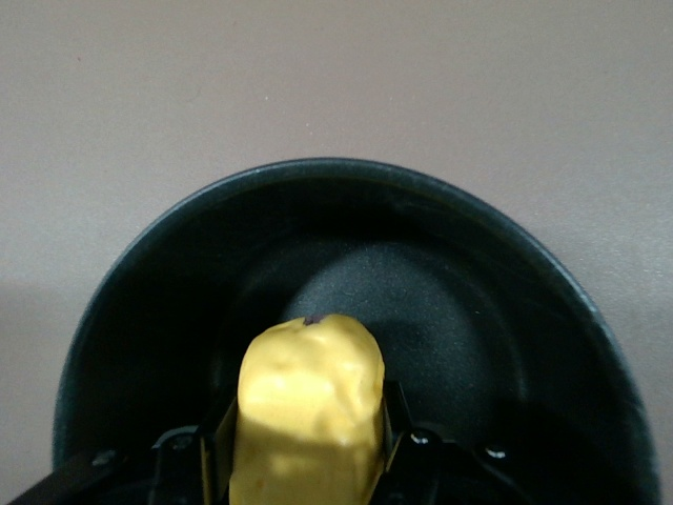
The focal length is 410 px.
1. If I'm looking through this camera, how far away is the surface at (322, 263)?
The range from the camera to the surface at (322, 263) is 19.7 centimeters.
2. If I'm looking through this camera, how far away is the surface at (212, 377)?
The range from the camera to the surface at (212, 377) is 19.7 centimeters.
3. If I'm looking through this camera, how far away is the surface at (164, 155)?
The range from the camera to the surface at (164, 155) is 22.7 centimeters.
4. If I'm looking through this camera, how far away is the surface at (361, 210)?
The range from the camera to the surface at (361, 210) is 16.3 centimeters.
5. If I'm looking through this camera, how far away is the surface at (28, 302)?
The range from the camera to the surface at (28, 302) is 24.0 centimeters.
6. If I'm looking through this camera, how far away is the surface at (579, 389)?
The range from the camera to the surface at (579, 389) is 12.3 centimeters.
